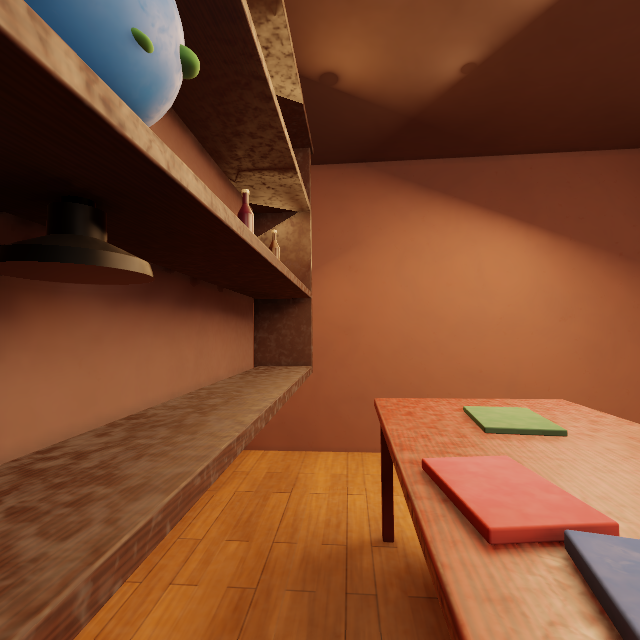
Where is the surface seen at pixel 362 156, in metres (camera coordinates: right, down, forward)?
(0.387, -1.487, 3.160)

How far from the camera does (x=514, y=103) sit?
244.2cm

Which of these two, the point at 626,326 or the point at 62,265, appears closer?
the point at 62,265

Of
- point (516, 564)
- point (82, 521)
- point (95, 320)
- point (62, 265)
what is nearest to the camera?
point (82, 521)

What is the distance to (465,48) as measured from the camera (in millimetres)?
1960

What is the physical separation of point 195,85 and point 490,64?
178.0cm

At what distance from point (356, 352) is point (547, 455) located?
222.5cm

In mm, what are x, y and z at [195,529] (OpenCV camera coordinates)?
(-705, 1186, 1968)

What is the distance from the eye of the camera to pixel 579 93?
2345 mm

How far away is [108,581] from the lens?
0.429 metres

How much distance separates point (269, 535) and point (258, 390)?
0.893 m

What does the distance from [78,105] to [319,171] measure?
3.138 meters

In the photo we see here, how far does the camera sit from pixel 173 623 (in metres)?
1.332

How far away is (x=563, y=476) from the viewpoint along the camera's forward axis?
0.878 meters

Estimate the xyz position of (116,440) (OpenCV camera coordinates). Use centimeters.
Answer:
(-52.0, 30.8, 88.8)

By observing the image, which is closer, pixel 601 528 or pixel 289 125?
pixel 601 528

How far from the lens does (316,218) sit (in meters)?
3.295

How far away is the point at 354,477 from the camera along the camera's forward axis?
264.4 centimetres

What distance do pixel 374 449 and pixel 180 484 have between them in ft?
9.209

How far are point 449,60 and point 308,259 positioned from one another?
5.043 ft

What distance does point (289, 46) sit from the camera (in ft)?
5.944

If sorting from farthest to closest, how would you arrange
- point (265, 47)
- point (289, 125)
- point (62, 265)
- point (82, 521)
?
1. point (289, 125)
2. point (265, 47)
3. point (62, 265)
4. point (82, 521)

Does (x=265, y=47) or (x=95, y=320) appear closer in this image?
(x=95, y=320)
